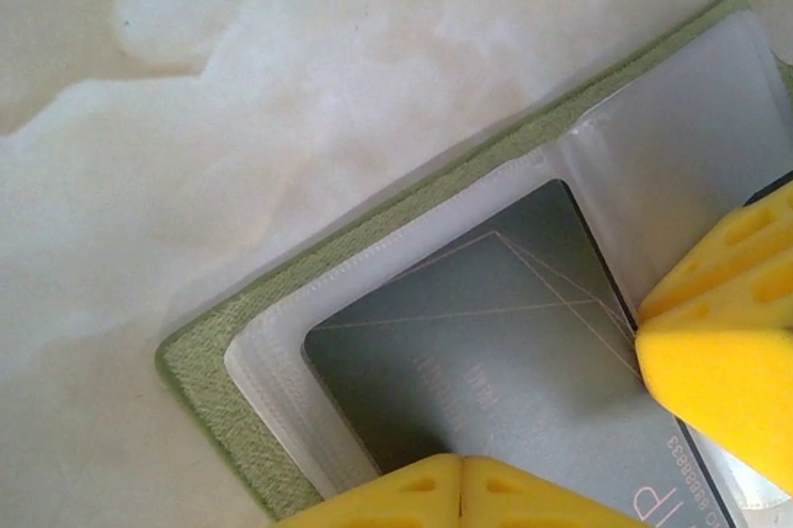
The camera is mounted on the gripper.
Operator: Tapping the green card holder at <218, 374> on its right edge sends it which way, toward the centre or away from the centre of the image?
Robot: away from the centre
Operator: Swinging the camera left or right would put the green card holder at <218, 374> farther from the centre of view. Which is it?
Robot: right
